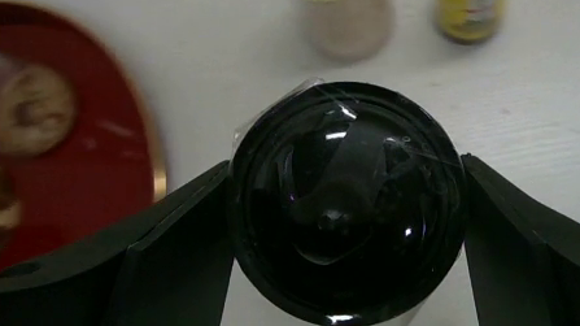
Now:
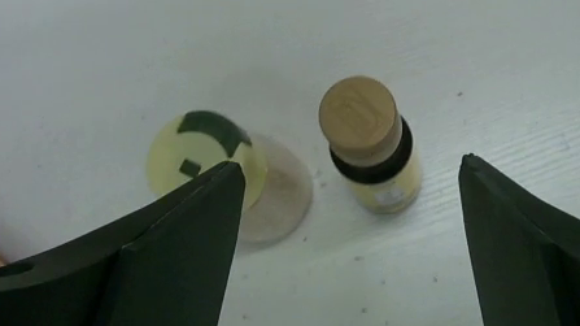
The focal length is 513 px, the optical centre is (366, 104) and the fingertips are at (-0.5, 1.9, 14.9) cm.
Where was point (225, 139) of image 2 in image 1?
out of view
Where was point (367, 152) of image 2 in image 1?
out of view
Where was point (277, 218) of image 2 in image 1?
[361, 32]
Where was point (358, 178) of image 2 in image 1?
out of view
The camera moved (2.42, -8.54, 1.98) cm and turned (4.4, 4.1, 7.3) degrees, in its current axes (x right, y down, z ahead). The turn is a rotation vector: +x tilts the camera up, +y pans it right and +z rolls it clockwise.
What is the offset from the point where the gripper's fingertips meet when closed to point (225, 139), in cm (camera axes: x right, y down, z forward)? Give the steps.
Same point in image 1: out of view, so can't triangulate
Estimated depth ≈ 22.9 cm
Right of the camera = (x - centre x) · depth / focal length = (225 - 366) · 22.9 / 513 = -6.3 cm
Down from the camera = (y - centre y) · depth / focal length = (139 - 104) · 22.9 / 513 = 1.6 cm
Offset = (right, down, depth) - fingertips = (-6.3, 1.6, 22.9) - (-0.5, 1.9, 14.9) = (-5.8, -0.3, 8.0) cm
Between the fingers? no
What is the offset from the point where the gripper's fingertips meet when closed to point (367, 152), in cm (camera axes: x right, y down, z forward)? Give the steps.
Same point in image 1: out of view, so can't triangulate
Estimated depth ≈ 18.1 cm
Right of the camera = (x - centre x) · depth / focal length = (367 - 366) · 18.1 / 513 = 0.0 cm
Down from the camera = (y - centre y) · depth / focal length = (152 - 104) · 18.1 / 513 = 1.7 cm
Offset = (right, down, depth) - fingertips = (0.0, 1.7, 18.1) - (-0.5, 1.9, 14.9) = (0.5, -0.2, 3.2) cm
Between the fingers? no
